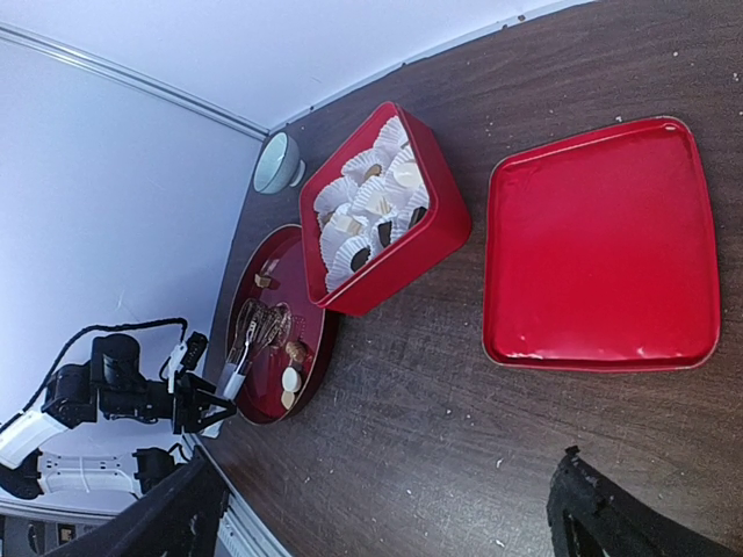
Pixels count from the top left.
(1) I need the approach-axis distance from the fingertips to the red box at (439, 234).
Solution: 26.7 cm
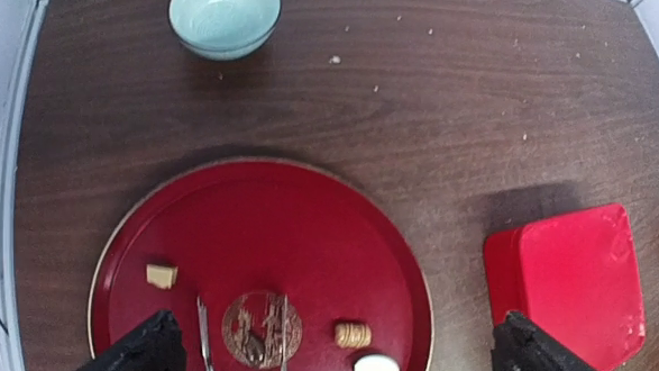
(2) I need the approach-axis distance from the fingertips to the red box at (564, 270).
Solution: 17.0 cm
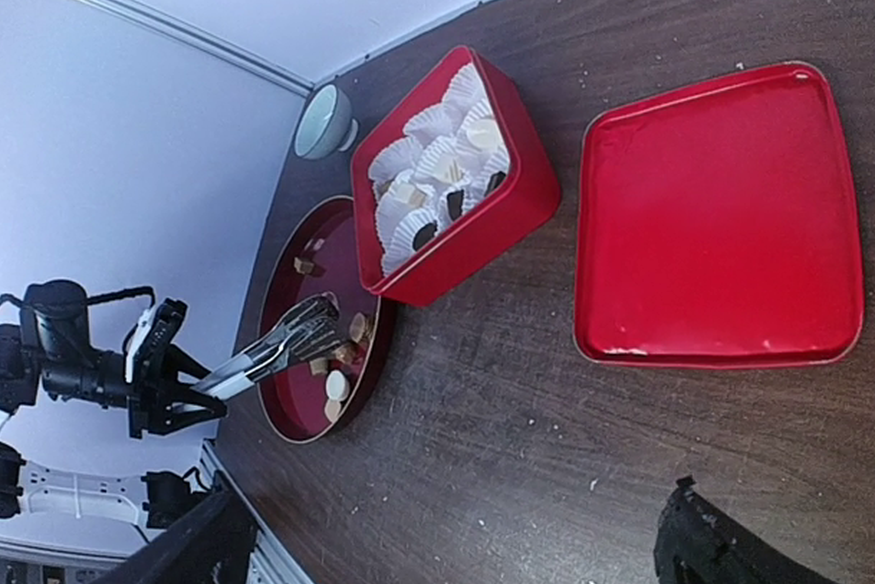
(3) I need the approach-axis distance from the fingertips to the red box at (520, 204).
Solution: 27.5 cm
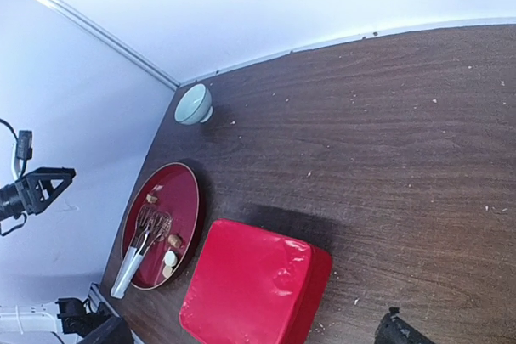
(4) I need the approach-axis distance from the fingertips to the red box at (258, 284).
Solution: 20.4 cm
